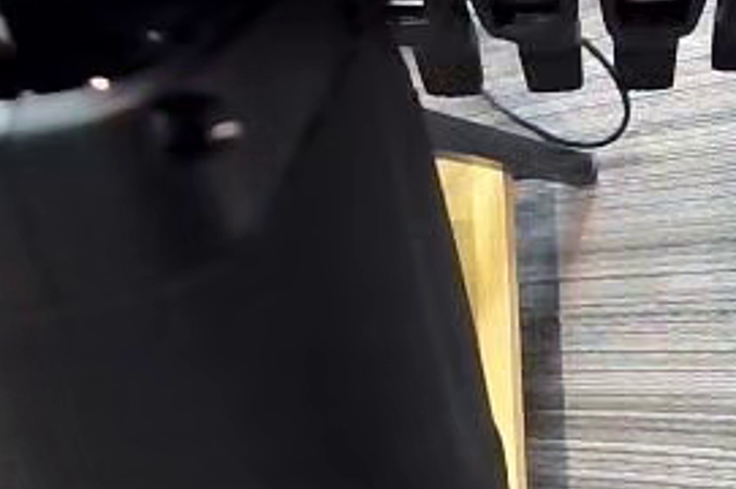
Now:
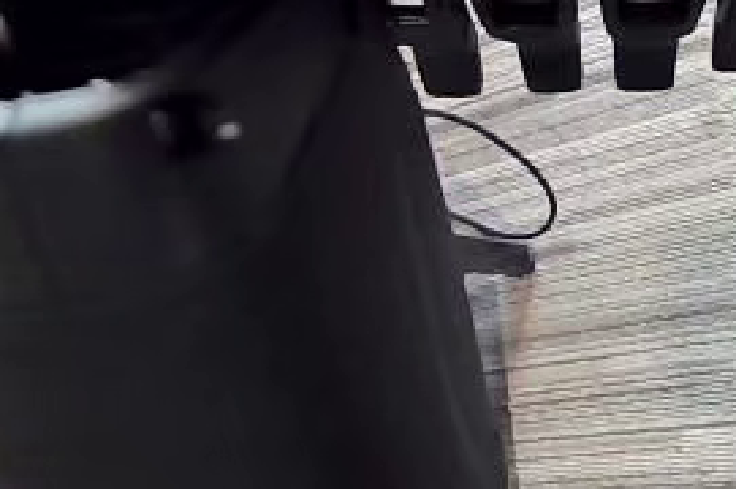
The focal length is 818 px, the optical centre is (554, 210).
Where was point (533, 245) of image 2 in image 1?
[598, 155]
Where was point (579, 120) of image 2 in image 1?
hidden
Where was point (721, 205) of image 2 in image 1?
out of view
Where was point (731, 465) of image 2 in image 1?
out of view
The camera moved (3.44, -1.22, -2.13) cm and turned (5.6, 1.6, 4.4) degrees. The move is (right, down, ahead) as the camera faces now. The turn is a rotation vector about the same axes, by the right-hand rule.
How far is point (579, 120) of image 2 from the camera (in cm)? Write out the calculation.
Same point in image 1: hidden, so can't triangulate
Depth by eye: about 71.3 cm
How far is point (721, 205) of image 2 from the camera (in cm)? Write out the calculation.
Same point in image 1: out of view, so can't triangulate
Depth by eye: about 64.2 cm
